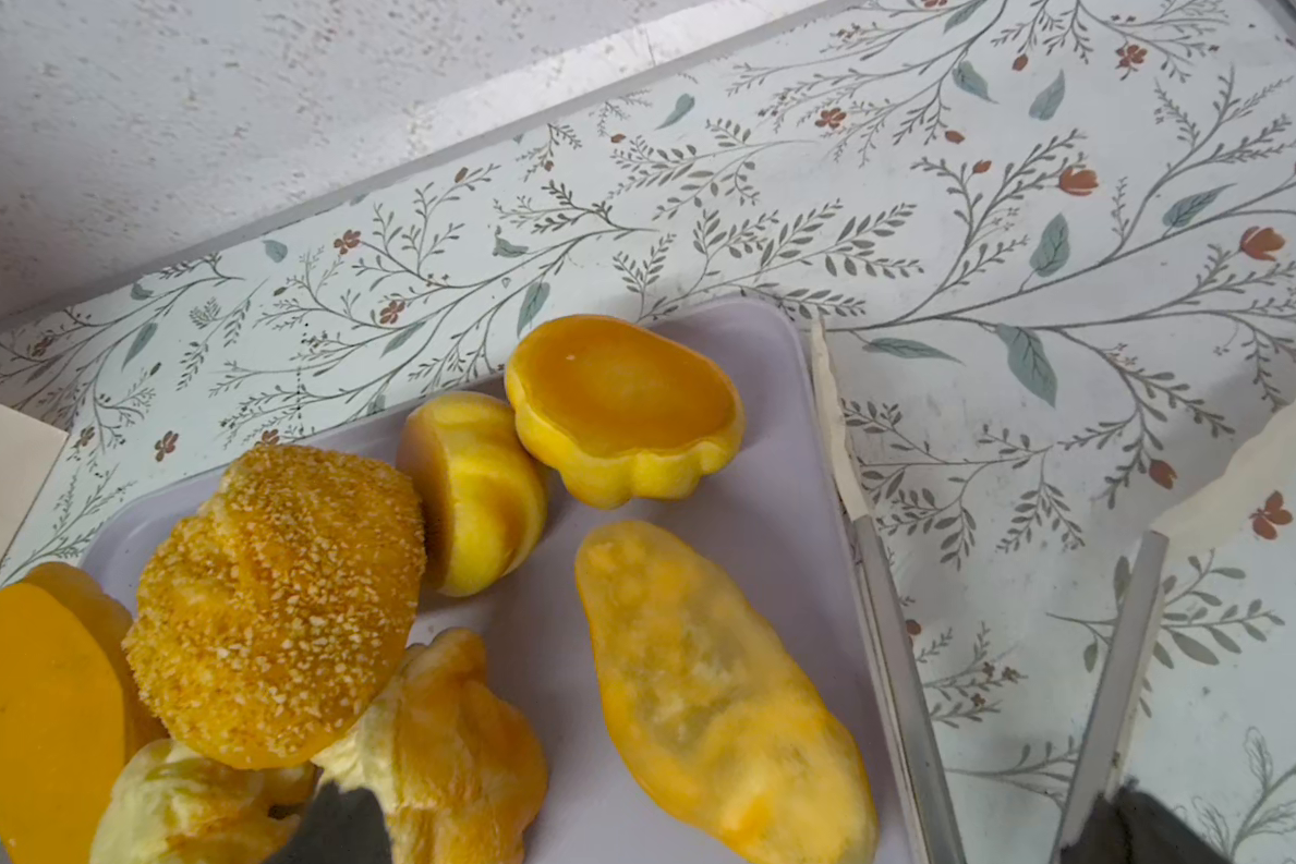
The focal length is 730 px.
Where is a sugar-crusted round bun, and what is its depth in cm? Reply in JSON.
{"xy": [267, 642], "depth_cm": 20.2}
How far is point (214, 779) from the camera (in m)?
0.251
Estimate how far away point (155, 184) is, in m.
0.493
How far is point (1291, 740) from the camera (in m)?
0.217
